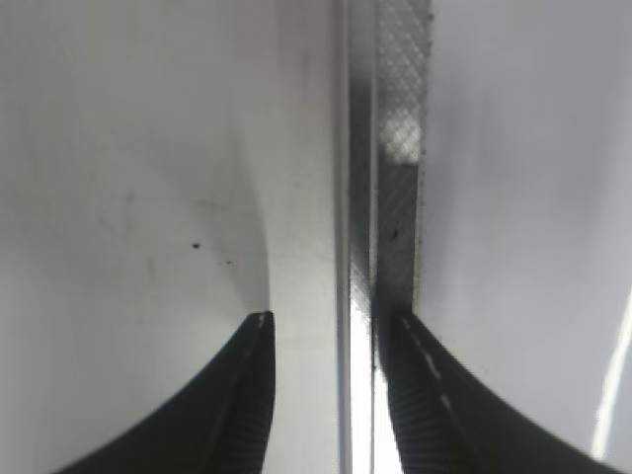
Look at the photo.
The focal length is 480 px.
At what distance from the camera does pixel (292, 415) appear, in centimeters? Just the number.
12.4
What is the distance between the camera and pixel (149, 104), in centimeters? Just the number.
9.3
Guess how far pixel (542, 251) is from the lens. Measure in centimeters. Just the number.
10.0
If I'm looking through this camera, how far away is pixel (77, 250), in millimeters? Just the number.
104
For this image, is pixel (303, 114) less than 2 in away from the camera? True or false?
False.
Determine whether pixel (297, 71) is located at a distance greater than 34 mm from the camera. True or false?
True.
